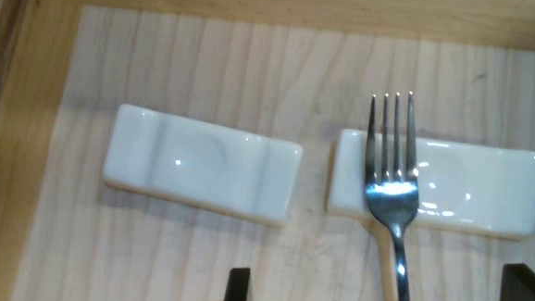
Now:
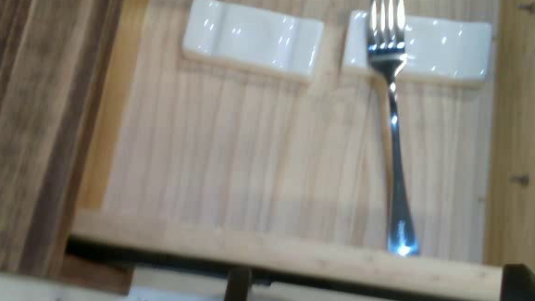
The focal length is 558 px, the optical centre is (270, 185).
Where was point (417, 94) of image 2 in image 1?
[435, 245]
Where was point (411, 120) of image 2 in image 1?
[426, 286]
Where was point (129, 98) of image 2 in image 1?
[29, 243]
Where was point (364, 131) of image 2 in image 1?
[360, 299]
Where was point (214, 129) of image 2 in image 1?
[148, 291]
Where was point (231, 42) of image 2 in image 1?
[174, 168]
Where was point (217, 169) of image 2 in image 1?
out of view
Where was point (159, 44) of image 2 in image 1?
[75, 164]
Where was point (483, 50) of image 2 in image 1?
[531, 191]
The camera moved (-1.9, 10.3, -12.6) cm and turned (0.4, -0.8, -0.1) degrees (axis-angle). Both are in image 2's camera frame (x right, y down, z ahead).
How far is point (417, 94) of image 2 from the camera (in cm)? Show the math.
Match in image 1: (435, 245)
Lens distortion: small
With the camera's turn undone = (435, 245) rotated by (-0.4, 0.8, 0.1) degrees = (444, 250)
Shift in y = 250 - 94 = 156 px
Pixels from centre = 250 - 185 = 65 px
Depth = (focal length × move down - pixels from centre × move ahead) / shift = (558 × 10.3 - 65 × (-12.6)) / 156 = (5747.4 - (-819)) / 156 = 6566.4 / 156 = 42.1 cm
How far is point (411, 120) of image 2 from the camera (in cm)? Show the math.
Match in image 1: (426, 286)
Lens distortion: small
With the camera's turn undone = (426, 286) rotated by (-0.4, 0.8, 0.1) degrees = (434, 291)
Shift in y = 291 - 120 = 171 px
Pixels from centre = 291 - 185 = 106 px
Depth = (focal length × move down - pixels from centre × move ahead) / shift = (558 × 10.3 - 106 × (-12.6)) / 171 = (5747.4 - (-1335.6)) / 171 = 7083 / 171 = 41.4 cm
